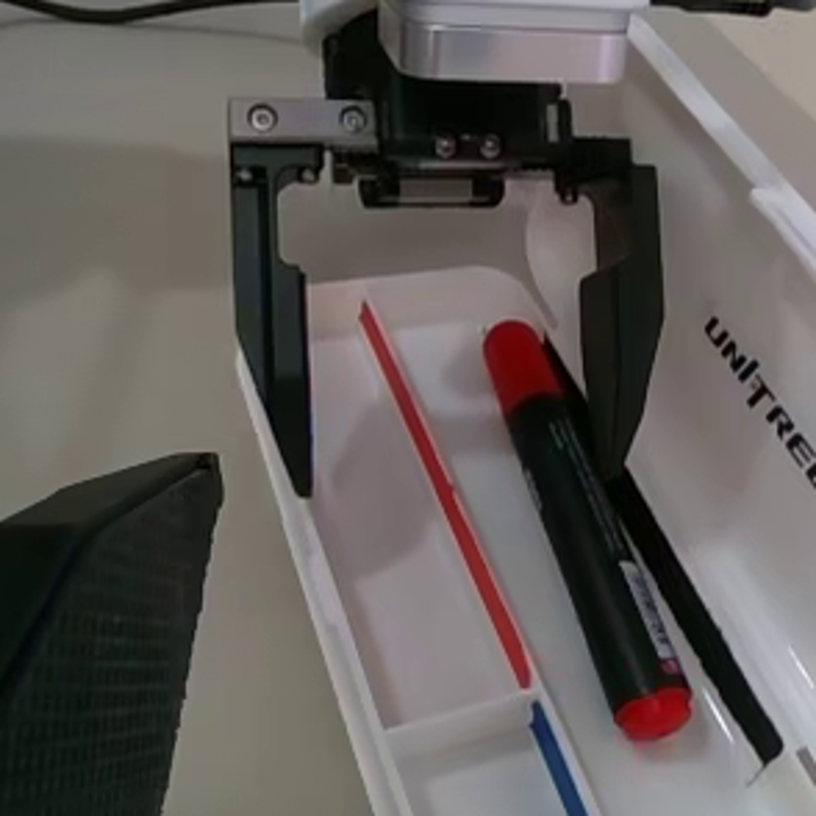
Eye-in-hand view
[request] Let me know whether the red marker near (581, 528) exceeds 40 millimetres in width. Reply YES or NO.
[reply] NO
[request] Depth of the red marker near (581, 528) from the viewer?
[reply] 26.8 centimetres
